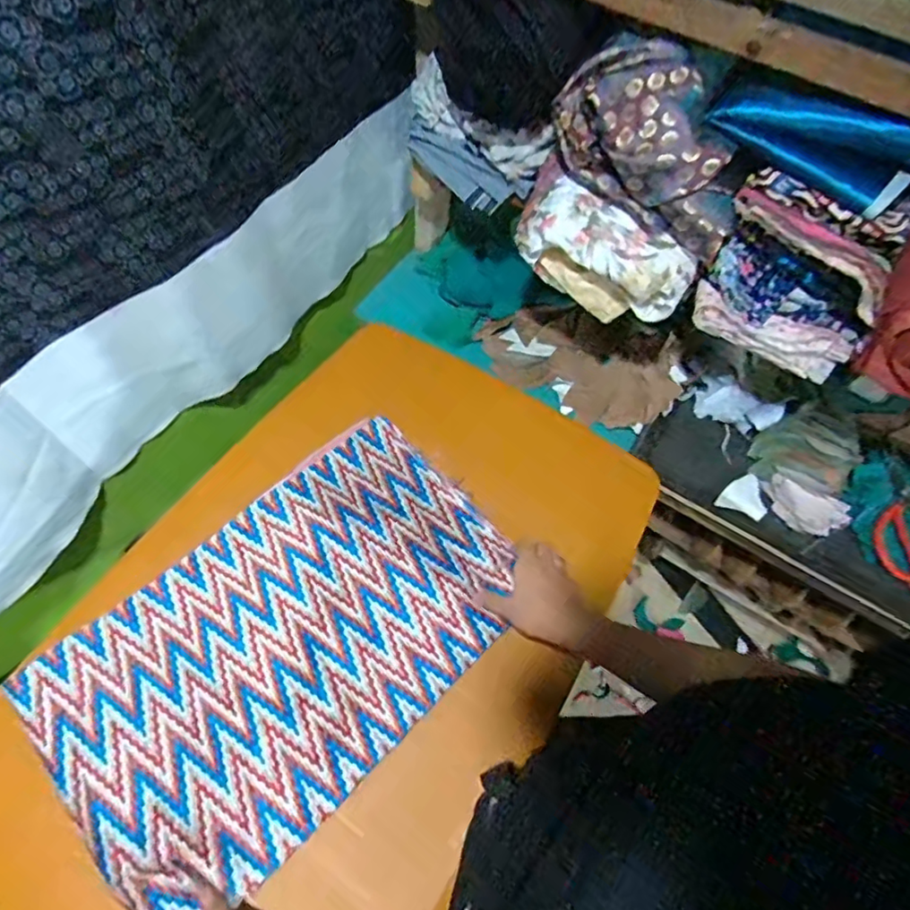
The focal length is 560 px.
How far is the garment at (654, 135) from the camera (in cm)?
58.6
